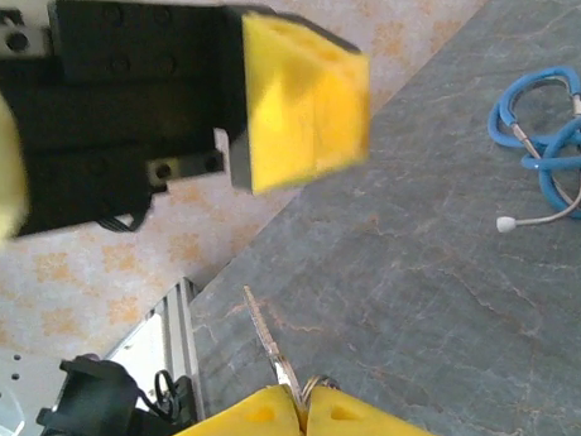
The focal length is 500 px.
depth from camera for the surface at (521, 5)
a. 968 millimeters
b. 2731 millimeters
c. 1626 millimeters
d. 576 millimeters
d.
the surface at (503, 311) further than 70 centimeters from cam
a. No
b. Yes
a.
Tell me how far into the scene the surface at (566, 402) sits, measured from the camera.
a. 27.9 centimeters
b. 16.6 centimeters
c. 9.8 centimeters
a.
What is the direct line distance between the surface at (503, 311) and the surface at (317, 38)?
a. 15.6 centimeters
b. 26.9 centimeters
b.
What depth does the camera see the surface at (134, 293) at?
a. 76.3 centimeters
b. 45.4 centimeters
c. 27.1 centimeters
a.
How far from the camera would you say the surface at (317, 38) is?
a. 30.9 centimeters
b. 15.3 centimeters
b.
